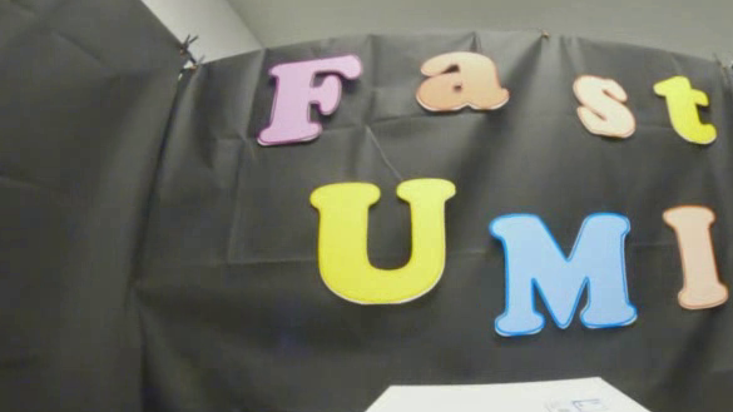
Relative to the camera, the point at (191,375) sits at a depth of 86.4 centimeters.
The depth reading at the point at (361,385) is 82.2 centimeters.
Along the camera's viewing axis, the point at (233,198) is 103.8 centimeters out.
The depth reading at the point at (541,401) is 51.1 centimeters.
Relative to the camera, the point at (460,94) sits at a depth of 109.7 centimeters.
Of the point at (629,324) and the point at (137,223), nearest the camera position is the point at (629,324).
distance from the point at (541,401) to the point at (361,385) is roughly 44.2 centimeters
